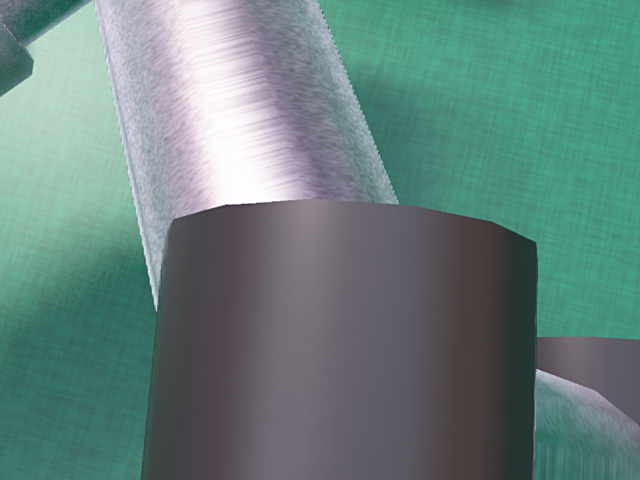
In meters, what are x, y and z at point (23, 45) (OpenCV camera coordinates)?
(-0.090, -0.059, 0.340)

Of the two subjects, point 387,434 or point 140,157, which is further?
point 140,157

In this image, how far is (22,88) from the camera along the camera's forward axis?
1.614ft

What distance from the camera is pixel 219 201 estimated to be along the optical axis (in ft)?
0.709

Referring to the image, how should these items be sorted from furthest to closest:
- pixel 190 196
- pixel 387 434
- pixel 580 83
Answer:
1. pixel 580 83
2. pixel 190 196
3. pixel 387 434

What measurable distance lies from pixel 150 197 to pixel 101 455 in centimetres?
24.8

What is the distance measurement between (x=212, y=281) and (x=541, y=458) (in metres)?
0.079

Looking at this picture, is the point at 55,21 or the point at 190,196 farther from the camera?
the point at 55,21

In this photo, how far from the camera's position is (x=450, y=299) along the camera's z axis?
0.603 ft

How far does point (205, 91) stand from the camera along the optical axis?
0.233 meters

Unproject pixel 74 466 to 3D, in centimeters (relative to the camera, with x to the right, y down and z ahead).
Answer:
(-10.0, 9.2, 45.4)

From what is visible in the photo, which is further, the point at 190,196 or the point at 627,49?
the point at 627,49

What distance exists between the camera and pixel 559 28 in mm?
500

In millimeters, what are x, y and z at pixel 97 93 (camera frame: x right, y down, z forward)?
(-98, -64, 492)

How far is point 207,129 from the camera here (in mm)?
227

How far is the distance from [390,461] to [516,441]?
0.090 feet

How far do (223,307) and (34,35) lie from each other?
0.600ft

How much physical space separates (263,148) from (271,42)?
33 millimetres

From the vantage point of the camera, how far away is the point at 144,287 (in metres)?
0.472

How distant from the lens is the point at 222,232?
0.189 metres

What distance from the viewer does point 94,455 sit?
455mm

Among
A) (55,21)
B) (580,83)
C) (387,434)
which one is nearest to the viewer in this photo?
(387,434)

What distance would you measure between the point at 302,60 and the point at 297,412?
0.094 meters
